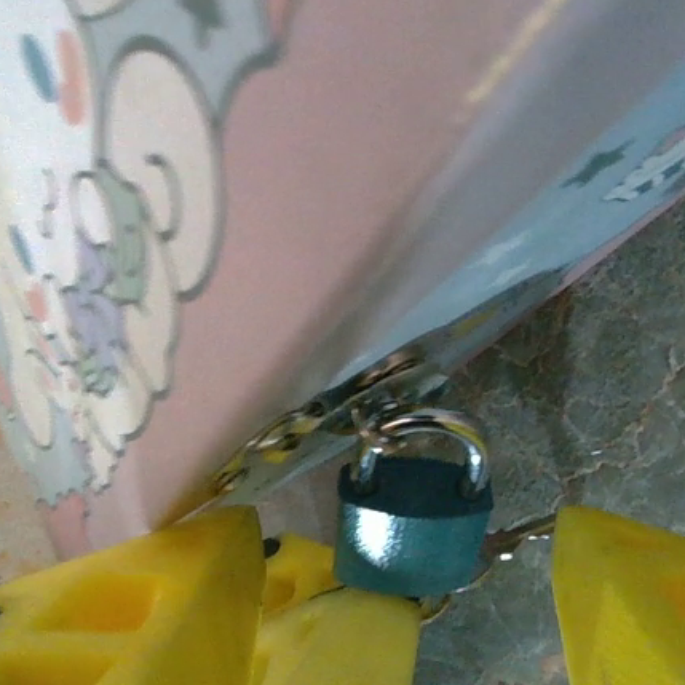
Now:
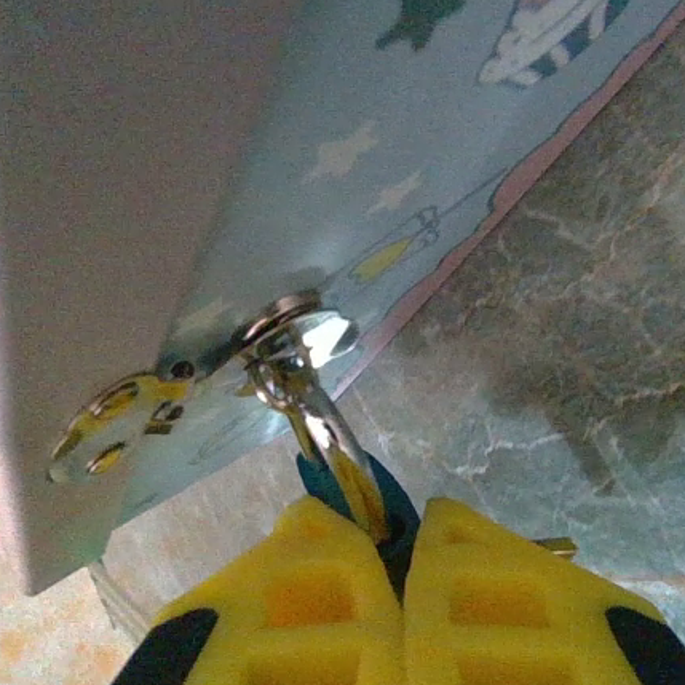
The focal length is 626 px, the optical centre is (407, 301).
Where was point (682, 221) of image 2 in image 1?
[578, 340]
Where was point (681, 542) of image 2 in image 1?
hidden
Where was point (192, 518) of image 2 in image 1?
hidden
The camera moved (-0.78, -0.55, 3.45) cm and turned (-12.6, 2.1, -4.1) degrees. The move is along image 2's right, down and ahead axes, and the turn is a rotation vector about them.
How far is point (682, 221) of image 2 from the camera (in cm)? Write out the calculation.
In image 1: (578, 340)
Lens distortion: small
Corrected for the turn = (578, 340) rotated by (12.6, -2.1, 4.1) degrees = (557, 213)
Parallax in x = 557 - 682 = -125 px
Pixels from centre = 557 - 407 = 150 px
Depth = (focal length * move right - pixels from centre * move ahead) / parallax = (626 * (-0.78) - 150 * 3.45) / (-125) = (-488.28 - 517.5) / (-125) = -1005.78 / (-125) = 8.0 cm
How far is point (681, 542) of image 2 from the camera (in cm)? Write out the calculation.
In image 1: hidden, so can't triangulate
Depth by eye: about 9.8 cm
